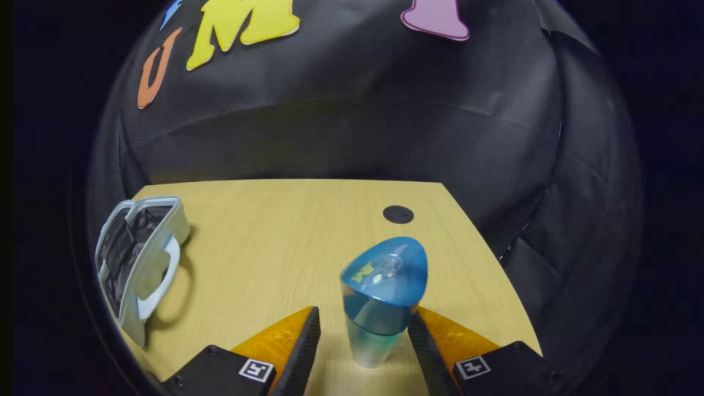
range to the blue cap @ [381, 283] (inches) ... 3.7
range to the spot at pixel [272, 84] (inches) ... 19.1
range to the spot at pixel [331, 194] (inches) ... 19.6
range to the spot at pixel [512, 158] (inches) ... 22.4
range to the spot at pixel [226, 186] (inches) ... 21.3
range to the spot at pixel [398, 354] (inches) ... 7.4
